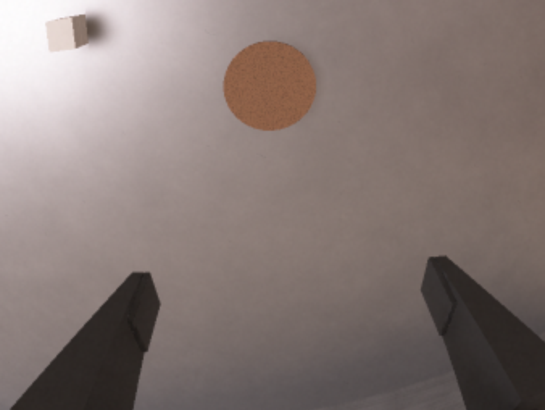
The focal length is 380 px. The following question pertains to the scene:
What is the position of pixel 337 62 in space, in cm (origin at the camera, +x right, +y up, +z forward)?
(6.0, 13.0, 33.0)

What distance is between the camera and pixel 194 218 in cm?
42.1

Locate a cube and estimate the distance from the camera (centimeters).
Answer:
[66,33], 27.7 centimeters

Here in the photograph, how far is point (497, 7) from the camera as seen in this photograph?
296mm

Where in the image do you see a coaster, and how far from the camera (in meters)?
(270,86), 0.337 meters

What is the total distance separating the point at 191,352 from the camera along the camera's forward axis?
561mm

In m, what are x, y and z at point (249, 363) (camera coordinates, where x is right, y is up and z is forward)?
(-0.038, -0.256, 0.579)

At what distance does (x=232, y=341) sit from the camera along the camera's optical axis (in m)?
0.544

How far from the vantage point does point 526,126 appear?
36.8cm

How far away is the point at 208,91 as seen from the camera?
342 mm

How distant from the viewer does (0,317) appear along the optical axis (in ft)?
1.755

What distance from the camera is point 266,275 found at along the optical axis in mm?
470
